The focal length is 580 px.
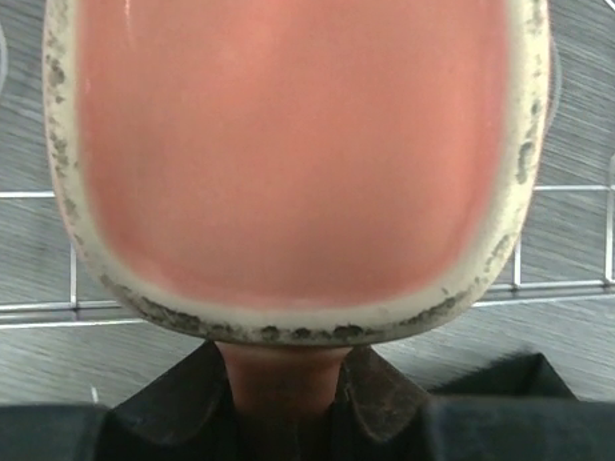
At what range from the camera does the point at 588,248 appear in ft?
0.883

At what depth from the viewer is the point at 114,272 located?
0.070 m

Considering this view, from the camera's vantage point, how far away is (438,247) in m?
0.069

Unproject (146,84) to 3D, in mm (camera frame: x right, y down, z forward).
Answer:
(-19, -17, 68)

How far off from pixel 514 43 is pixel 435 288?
30mm

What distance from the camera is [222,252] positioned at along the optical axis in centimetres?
7.0

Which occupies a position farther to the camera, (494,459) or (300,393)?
(300,393)

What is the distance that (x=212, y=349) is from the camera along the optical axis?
0.345 ft

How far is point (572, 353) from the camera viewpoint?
0.873 ft

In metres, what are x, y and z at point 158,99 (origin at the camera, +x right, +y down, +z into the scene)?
(-0.018, -0.016, 0.068)

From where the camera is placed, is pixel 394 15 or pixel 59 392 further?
pixel 59 392

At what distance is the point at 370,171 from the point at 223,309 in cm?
2.4

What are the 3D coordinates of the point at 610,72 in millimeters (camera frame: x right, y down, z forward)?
(143, -74, 274)

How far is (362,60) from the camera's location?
6.7 cm

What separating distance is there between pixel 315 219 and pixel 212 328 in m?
0.018

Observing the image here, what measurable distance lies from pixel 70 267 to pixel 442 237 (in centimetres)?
18.9

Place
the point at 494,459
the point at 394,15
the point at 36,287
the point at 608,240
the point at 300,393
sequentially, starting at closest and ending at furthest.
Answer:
the point at 494,459 < the point at 394,15 < the point at 300,393 < the point at 36,287 < the point at 608,240

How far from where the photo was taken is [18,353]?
0.715ft

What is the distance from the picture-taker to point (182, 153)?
0.069 metres

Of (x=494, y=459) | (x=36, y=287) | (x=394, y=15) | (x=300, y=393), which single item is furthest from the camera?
(x=36, y=287)

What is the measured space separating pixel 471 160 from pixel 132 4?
4.4 centimetres

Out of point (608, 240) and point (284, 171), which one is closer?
point (284, 171)
